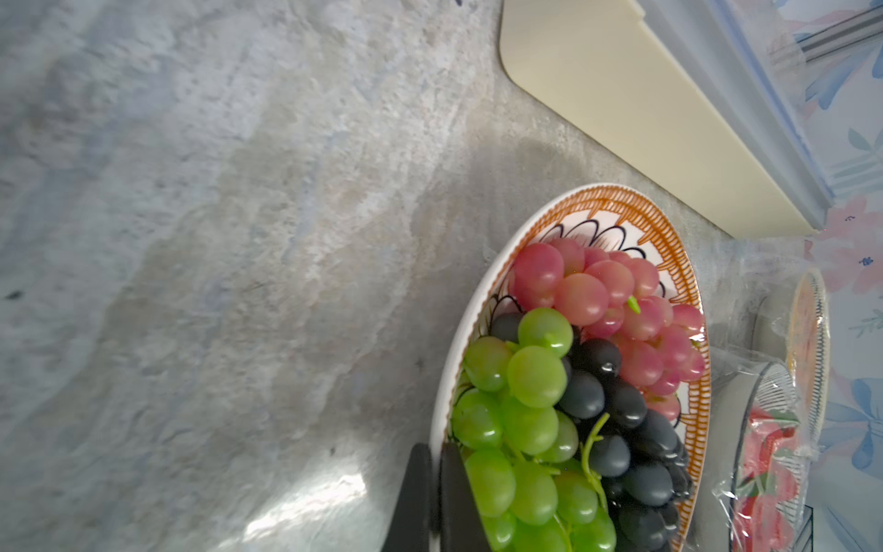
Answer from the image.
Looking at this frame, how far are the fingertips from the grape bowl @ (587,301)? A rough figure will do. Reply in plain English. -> The distance separating the grape bowl @ (587,301) from the fingertips is 3 inches.
